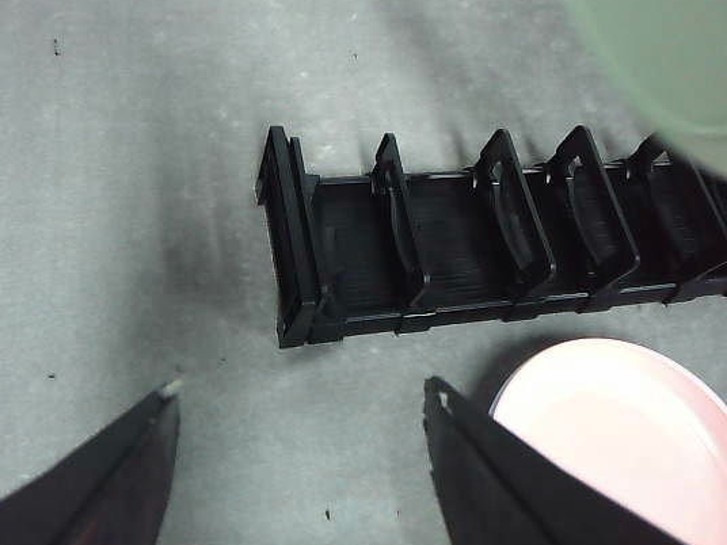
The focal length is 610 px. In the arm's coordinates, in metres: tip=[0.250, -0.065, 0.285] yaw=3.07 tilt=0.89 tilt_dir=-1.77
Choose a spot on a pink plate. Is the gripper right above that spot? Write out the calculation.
Pink plate: at (613, 412)
Where the gripper would land: (232, 535)
Error right in the picture: about 0.254 m
Error up in the picture: about 0.078 m
Picture right, in the arm's axes = (cos(yaw), sin(yaw)) = (cos(3.07), sin(3.07)) = (-0.997, 0.072)
Picture up, in the arm's axes = (-sin(yaw), cos(yaw)) = (-0.072, -0.997)
Move = error right * picture right + error up * picture up = 0.254 * (-0.997, 0.072) + 0.078 * (-0.072, -0.997) = (-0.259, -0.059) m
New position = tip + move = (0.250, -0.065) + (-0.259, -0.059) = (-0.009, -0.124) m
Length of the move = sqrt((-0.259)^2 + (-0.059)^2) = 0.266 m
Lined up (within 0.02 m)? 0.266 >= 0.02, so no
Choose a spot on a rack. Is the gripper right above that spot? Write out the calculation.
Rack: at (388, 250)
Where the gripper would land: (232, 535)
Error right in the picture: about 0.098 m
Error up in the picture: about 0.179 m
Picture right, in the arm's axes = (cos(yaw), sin(yaw)) = (cos(3.07), sin(3.07)) = (-0.997, 0.072)
Picture up, in the arm's axes = (-sin(yaw), cos(yaw)) = (-0.072, -0.997)
Move = error right * picture right + error up * picture up = 0.098 * (-0.997, 0.072) + 0.179 * (-0.072, -0.997) = (-0.111, -0.171) m
New position = tip + move = (0.250, -0.065) + (-0.111, -0.171) = (0.139, -0.236) m
Length of the move = sqrt((-0.111)^2 + (-0.171)^2) = 0.204 m
Lined up (within 0.02 m)? 0.204 >= 0.02, so no
